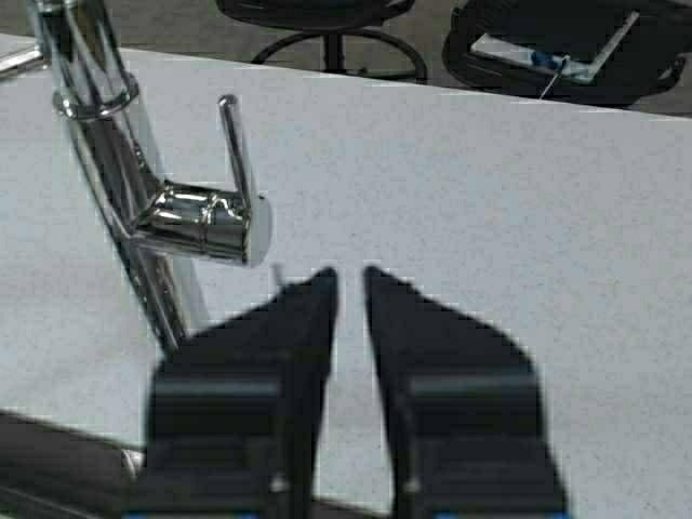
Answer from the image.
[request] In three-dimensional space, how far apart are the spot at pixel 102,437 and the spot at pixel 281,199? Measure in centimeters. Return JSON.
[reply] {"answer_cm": 26.1}
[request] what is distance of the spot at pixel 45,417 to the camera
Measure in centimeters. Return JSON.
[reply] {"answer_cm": 49.2}
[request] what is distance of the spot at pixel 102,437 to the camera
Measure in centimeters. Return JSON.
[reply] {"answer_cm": 48.1}
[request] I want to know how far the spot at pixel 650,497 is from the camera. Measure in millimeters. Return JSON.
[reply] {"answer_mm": 438}
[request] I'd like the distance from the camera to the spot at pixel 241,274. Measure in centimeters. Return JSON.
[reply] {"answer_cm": 58.4}
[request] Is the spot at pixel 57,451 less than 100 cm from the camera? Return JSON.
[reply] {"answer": true}
